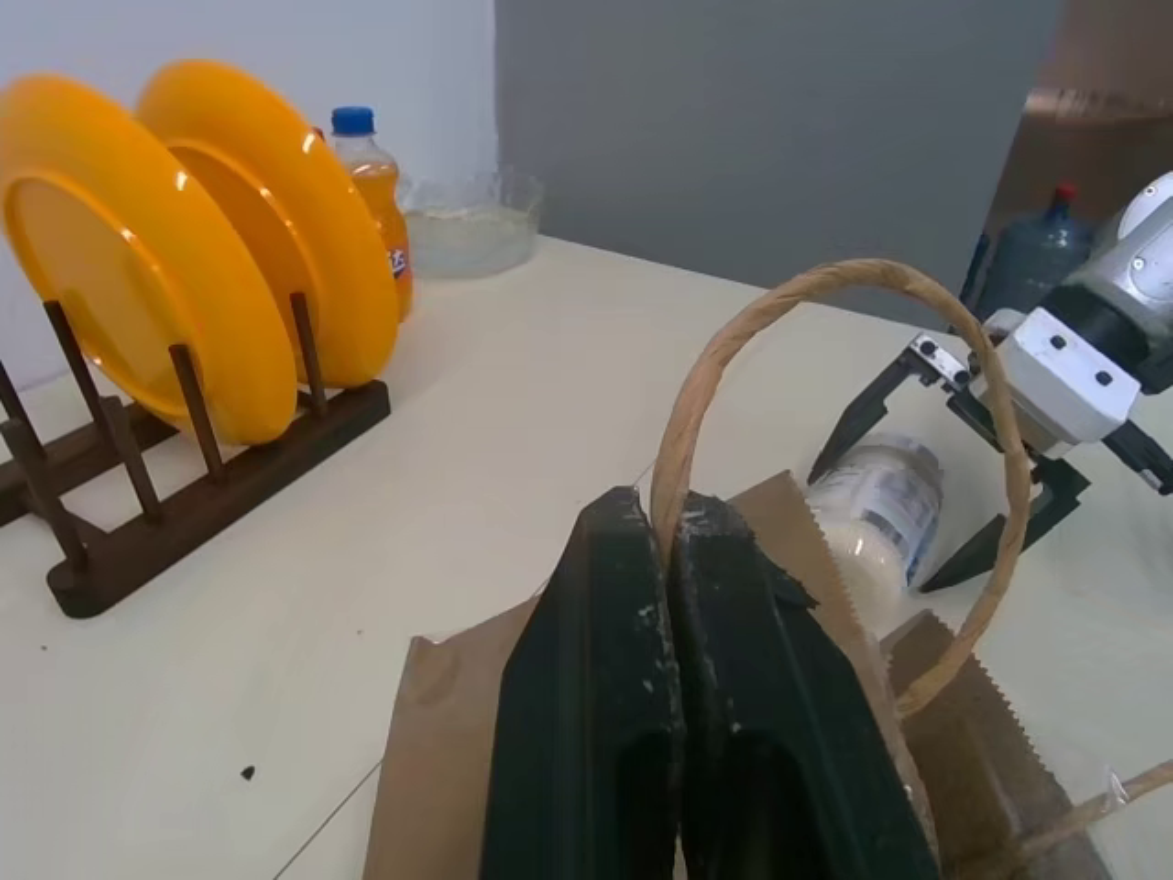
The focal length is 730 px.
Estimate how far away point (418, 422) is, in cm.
46.3
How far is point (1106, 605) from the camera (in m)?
0.343
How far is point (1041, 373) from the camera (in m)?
0.280
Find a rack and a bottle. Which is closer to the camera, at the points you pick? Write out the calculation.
Rack: at (103, 567), depth ≈ 32.7 cm
Bottle: at (372, 165), depth ≈ 49.7 cm
Comparison: 32.7 < 49.7
Closer: rack
